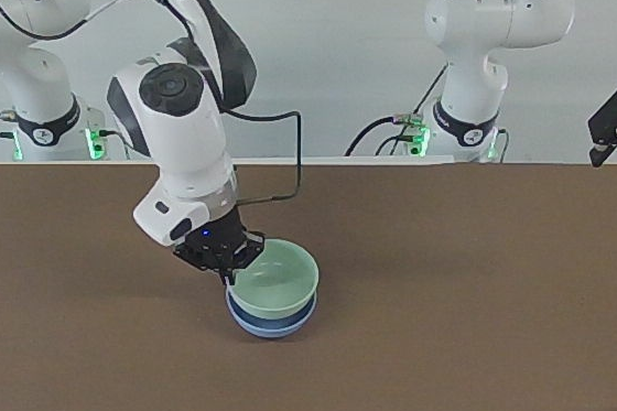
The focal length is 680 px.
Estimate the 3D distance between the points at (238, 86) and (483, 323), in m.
0.534
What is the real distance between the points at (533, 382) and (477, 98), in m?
0.555
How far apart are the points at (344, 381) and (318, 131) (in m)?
1.203
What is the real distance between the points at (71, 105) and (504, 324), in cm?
87.0
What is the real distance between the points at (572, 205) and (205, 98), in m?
0.787
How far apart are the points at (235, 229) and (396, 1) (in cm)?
109.0
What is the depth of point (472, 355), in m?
1.019
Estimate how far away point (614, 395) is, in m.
0.985
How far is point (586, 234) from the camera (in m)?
1.161
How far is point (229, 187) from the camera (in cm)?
80.8
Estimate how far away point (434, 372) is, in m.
1.001
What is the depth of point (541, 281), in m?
1.099
